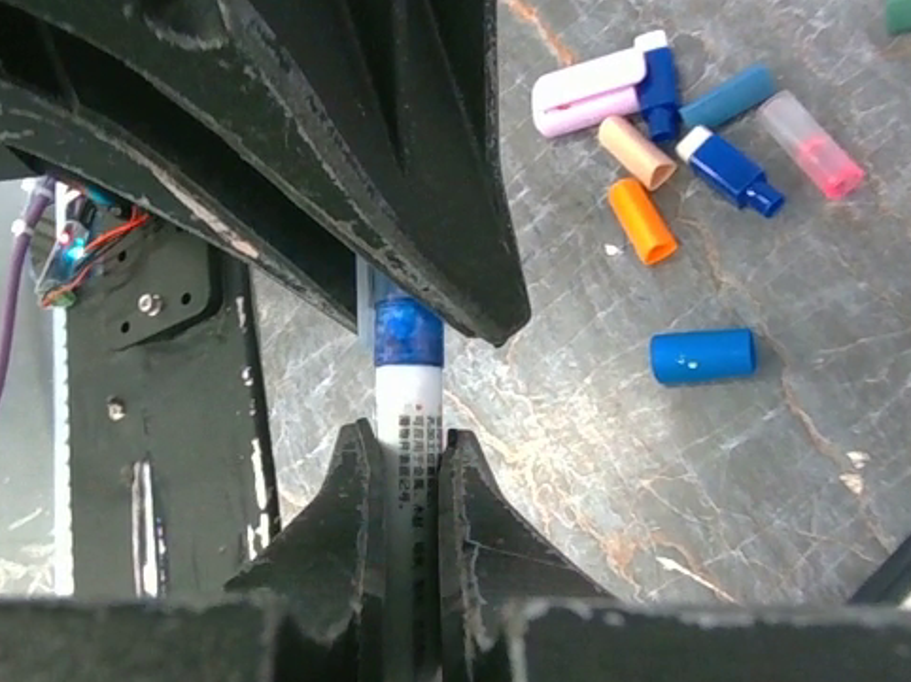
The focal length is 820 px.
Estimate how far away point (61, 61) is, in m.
0.094
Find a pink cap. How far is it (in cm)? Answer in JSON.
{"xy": [796, 133], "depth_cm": 26.0}
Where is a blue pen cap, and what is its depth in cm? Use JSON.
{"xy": [747, 87], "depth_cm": 27.3}
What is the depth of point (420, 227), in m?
0.115
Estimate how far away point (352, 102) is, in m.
0.105
